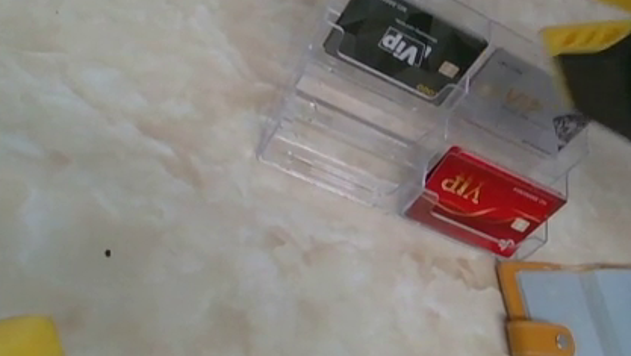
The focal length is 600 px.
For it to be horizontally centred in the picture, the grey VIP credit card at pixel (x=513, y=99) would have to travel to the left.
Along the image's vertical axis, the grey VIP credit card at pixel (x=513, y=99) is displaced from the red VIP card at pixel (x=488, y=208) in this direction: up.
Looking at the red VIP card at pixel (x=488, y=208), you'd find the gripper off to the left in this shot.
